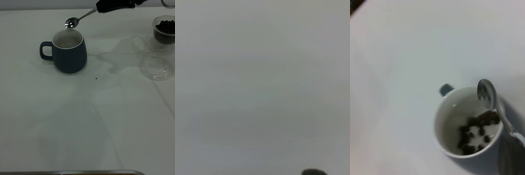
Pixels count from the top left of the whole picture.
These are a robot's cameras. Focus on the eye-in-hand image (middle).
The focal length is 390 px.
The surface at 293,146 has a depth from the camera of 0.49 m.
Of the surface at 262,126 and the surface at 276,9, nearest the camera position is the surface at 262,126.
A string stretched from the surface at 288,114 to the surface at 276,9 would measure 0.18 m.
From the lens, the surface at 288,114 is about 0.51 m away.
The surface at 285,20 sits 0.59 m from the camera.
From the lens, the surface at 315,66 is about 0.55 m away.
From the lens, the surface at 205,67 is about 0.54 m away.
